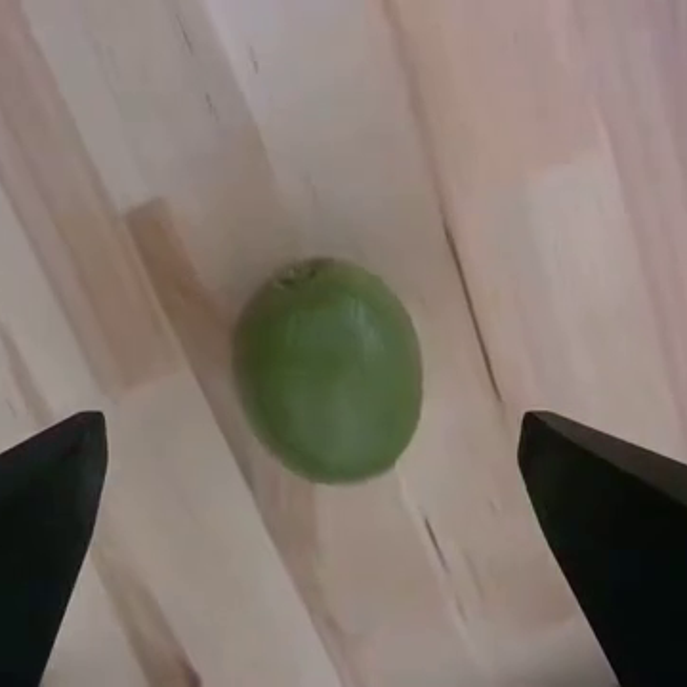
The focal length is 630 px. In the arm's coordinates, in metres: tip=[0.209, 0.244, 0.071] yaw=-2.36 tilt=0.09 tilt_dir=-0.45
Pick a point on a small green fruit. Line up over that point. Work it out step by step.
Small green fruit: at (325, 336)
Going straight down, the gripper lands at: (322, 376)
Offset right in the picture ≈ 0.001 m
Offset up in the picture ≈ 0.008 m
Picture right, in the arm's axes = (cos(yaw), sin(yaw)) = (cos(-2.36), sin(-2.36)) = (-0.710, -0.704)
Picture up, in the arm's axes = (-sin(yaw), cos(yaw)) = (0.704, -0.710)
Move = offset right · picture right + offset up · picture up = 0.001 · (-0.710, -0.704) + 0.008 · (0.704, -0.710) = (0.005, -0.006) m
New position = tip + move = (0.209, 0.244) + (0.005, -0.006) = (0.214, 0.238) m
Distance to move = √(0.005² + (-0.006)²) = 0.008 m
Lined up already (within 0.02 m)? 0.008 < 0.02, so yes
